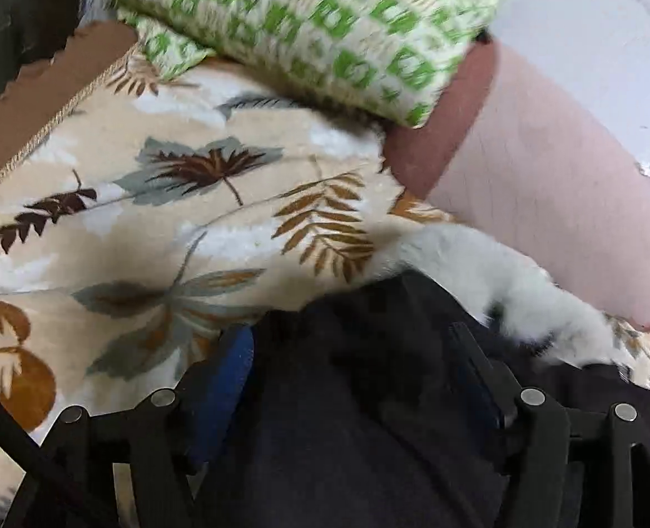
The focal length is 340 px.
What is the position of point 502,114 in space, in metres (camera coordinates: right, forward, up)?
(0.236, 0.380, 0.198)

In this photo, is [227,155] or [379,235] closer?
[227,155]

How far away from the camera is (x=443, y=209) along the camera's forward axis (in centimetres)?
46.2

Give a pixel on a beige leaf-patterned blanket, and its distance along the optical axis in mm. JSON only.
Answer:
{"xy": [129, 213], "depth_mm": 275}

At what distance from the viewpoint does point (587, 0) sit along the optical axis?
33.5 centimetres

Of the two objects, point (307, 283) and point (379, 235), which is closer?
point (307, 283)

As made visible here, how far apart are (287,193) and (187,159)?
111 millimetres

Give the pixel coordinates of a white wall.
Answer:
(629, 35)

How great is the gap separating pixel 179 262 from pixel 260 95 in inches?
9.48

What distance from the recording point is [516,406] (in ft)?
0.222

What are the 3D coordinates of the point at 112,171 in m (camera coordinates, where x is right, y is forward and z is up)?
(-0.215, 0.285, 0.087)

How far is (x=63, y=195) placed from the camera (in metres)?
0.246

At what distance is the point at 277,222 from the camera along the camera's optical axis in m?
0.326

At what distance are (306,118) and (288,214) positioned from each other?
14.5 centimetres

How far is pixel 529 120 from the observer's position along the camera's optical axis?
14.97 inches

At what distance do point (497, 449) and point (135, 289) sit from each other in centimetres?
26.6

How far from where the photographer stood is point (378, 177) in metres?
0.423

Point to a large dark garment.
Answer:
[362,424]

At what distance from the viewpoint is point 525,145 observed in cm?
38.7

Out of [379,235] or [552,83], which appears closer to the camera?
[379,235]
